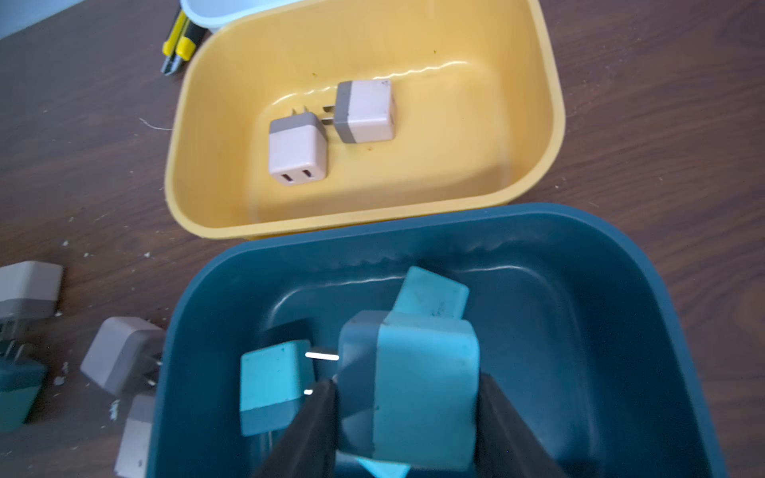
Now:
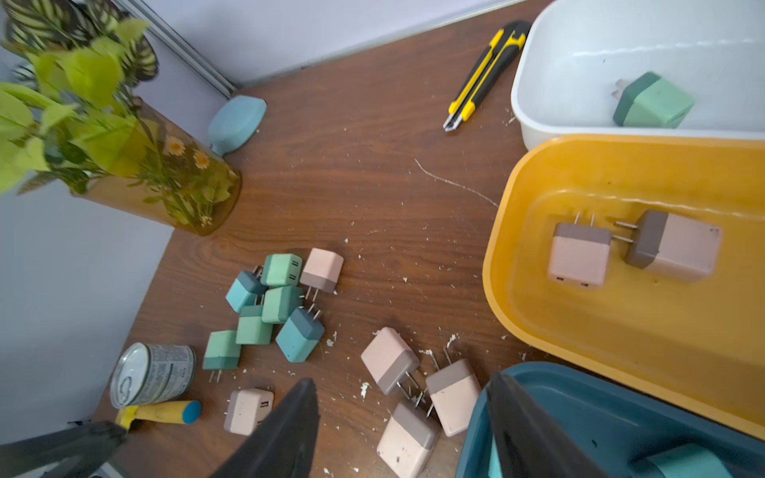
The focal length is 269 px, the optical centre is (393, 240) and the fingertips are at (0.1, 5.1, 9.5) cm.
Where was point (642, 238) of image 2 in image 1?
[337, 108]
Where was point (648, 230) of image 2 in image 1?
[339, 100]
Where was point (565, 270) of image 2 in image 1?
[282, 164]
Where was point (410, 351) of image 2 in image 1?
[153, 329]
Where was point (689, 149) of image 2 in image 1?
[331, 6]
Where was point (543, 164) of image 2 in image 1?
[233, 63]
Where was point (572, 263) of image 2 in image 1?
[287, 155]
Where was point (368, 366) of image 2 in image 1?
[91, 375]
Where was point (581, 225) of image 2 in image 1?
[290, 116]
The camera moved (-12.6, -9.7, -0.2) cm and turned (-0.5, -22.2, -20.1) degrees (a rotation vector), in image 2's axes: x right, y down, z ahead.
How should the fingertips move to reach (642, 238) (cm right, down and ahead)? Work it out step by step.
Match in image 1: (337, 108)
Lens distortion: small
Corrected for the turn = (337, 108) rotated by (0.5, 22.2, 20.1) degrees = (492, 108)
Parallax in x = 492 - 642 = -150 px
Pixels from centre = 492 - 393 = 99 px
Depth = (focal length × move right - pixels from centre × move ahead) / parallax = (269 × (-12.6) - 99 × (-0.2)) / (-150) = (-3389.4 - (-19.8)) / (-150) = -3369.6 / (-150) = 22.5 cm
Right of the camera = (x - centre x) × depth / focal length = (642 - 393) × 22.5 / 269 = 20.8 cm
Down from the camera = (y - centre y) × depth / focal length = (238 - 240) × 22.5 / 269 = -0.2 cm
From the fingertips = (right, down, depth) - fingertips = (20.8, -0.2, 22.5) - (0.1, 5.1, 9.5) = (20.7, -5.3, 13.0) cm
Between the fingers? no
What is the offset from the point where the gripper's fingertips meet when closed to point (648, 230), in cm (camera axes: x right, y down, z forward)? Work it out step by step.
Match in image 1: (339, 100)
Lens distortion: small
Corrected for the turn = (339, 100) rotated by (0.5, 22.2, 20.1) degrees = (497, 101)
Parallax in x = 497 - 648 = -151 px
Pixels from centre = 497 - 393 = 104 px
Depth = (focal length × move right - pixels from centre × move ahead) / parallax = (269 × (-12.6) - 104 × (-0.2)) / (-151) = (-3389.4 - (-20.8)) / (-151) = -3368.6 / (-151) = 22.3 cm
Right of the camera = (x - centre x) × depth / focal length = (648 - 393) × 22.3 / 269 = 21.1 cm
Down from the camera = (y - centre y) × depth / focal length = (230 - 240) × 22.3 / 269 = -0.8 cm
From the fingertips = (right, down, depth) - fingertips = (21.1, -0.8, 22.3) - (0.1, 5.1, 9.5) = (21.0, -5.9, 12.8) cm
Between the fingers? no
